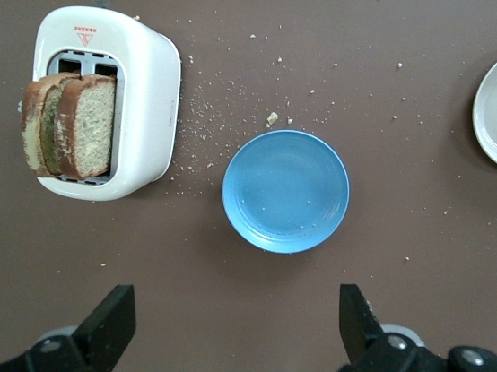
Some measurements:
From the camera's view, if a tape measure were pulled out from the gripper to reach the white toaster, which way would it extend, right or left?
left
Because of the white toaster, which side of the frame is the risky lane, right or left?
left
